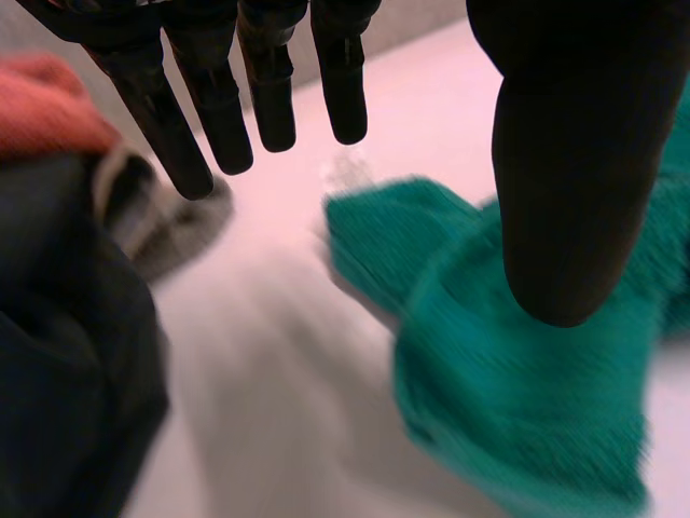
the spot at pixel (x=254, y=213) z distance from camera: 0.378 meters
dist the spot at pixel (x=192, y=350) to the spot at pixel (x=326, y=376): 0.091 meters
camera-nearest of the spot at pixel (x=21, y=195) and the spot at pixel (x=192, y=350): The spot at pixel (x=21, y=195)
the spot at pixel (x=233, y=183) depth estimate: 0.443 meters
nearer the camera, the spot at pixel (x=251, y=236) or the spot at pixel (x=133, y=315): The spot at pixel (x=133, y=315)
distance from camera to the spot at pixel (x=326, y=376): 0.221 meters
